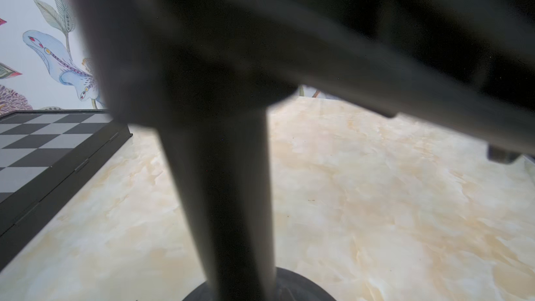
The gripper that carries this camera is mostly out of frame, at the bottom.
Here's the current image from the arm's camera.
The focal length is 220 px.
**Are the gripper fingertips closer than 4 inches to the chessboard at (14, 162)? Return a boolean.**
false

